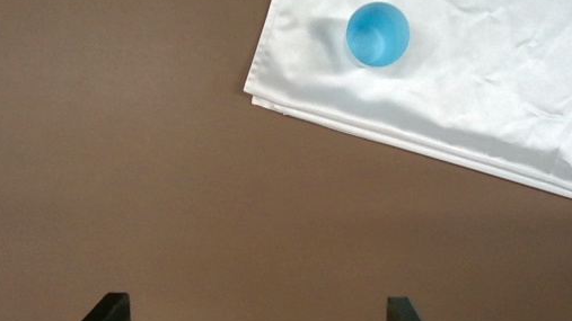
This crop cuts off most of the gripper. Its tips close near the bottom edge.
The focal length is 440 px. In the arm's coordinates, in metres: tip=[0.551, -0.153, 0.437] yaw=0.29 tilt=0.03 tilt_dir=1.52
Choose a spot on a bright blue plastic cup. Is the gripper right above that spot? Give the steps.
Bright blue plastic cup: at (377, 33)
Where the gripper would land: (276, 176)
Gap right in the picture ≈ 0.129 m
Gap up in the picture ≈ 0.183 m
Picture right, in the arm's axes = (cos(yaw), sin(yaw)) = (cos(0.29), sin(0.29)) = (0.958, 0.286)
Picture up, in the arm's axes = (-sin(yaw), cos(yaw)) = (-0.286, 0.958)
Move = gap right × picture right + gap up × picture up = 0.129 × (0.958, 0.286) + 0.183 × (-0.286, 0.958) = (0.071, 0.212) m
New position = tip + move = (0.551, -0.153) + (0.071, 0.212) = (0.622, 0.059) m
Length of the move = √(0.071² + 0.212²) = 0.224 m
Lined up (within 0.02 m)? 0.224 ≥ 0.02, so no
